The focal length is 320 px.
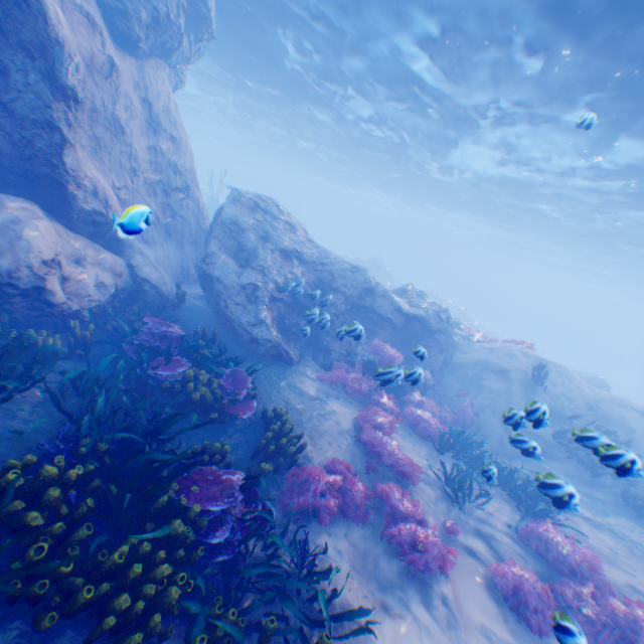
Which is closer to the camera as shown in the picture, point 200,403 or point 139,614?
point 139,614

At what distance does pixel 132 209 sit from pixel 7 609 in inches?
157

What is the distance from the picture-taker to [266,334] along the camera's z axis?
32.6ft

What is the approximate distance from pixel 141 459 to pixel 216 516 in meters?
1.43

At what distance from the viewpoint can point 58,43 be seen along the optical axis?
20.8 ft

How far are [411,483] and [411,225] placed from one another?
66.3 metres

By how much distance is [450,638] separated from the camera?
5062 mm

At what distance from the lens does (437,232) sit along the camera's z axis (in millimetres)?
62812

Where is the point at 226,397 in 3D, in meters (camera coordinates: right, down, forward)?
(-2.09, 1.67, 7.06)

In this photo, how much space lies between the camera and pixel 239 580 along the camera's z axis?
4.48 meters

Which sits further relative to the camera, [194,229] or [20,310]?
[194,229]

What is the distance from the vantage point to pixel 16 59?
6355 millimetres

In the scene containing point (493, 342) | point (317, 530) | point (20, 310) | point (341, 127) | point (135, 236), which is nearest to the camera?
point (135, 236)

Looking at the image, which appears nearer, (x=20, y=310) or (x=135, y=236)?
(x=135, y=236)

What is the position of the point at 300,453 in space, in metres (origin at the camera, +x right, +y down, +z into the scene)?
(-0.48, 2.93, 7.18)

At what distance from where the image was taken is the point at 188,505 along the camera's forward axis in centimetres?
476

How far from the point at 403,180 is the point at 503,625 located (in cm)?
3426

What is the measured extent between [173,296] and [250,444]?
540cm

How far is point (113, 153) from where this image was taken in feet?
31.9

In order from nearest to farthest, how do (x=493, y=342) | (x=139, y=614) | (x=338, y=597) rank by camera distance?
(x=139, y=614) < (x=338, y=597) < (x=493, y=342)

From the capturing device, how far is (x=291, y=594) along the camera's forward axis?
15.8ft

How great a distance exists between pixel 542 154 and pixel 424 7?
34.8ft

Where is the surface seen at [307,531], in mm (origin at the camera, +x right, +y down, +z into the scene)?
(-249, 3584, 5500)
